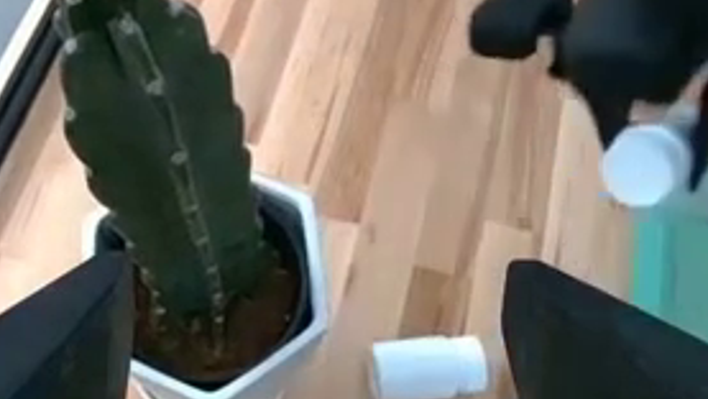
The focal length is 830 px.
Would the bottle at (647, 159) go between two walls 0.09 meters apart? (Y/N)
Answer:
Y
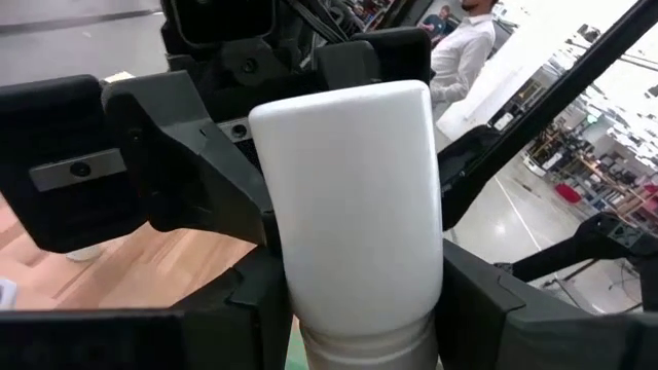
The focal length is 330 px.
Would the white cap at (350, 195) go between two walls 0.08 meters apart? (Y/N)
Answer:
Y
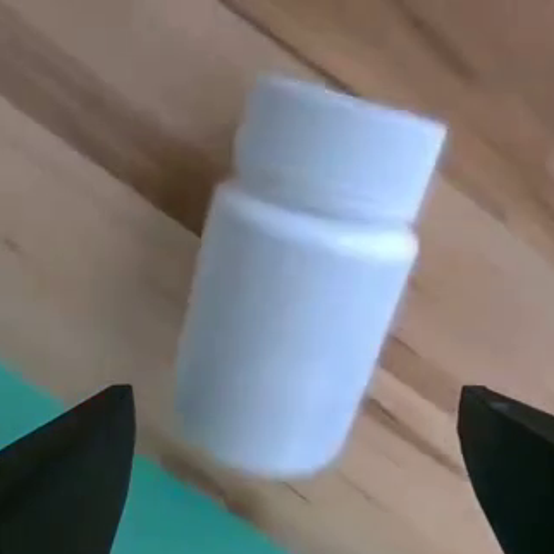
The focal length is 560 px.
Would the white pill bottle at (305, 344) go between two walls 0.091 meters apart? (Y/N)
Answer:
Y
